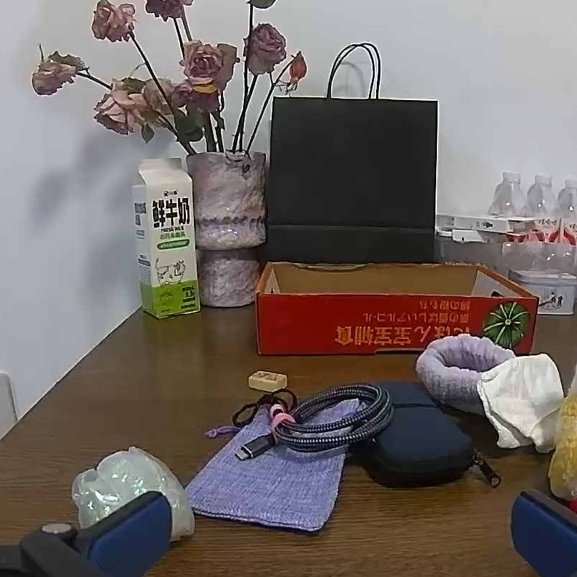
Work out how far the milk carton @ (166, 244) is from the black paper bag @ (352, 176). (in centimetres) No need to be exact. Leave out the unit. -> 29
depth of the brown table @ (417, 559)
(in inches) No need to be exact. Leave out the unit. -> 11
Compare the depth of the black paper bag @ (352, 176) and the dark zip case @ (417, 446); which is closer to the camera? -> dark zip case
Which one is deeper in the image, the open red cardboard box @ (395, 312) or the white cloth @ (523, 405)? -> open red cardboard box
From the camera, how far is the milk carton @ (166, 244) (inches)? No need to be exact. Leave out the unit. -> 28
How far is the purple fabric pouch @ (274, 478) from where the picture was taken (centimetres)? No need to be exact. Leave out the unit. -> 35
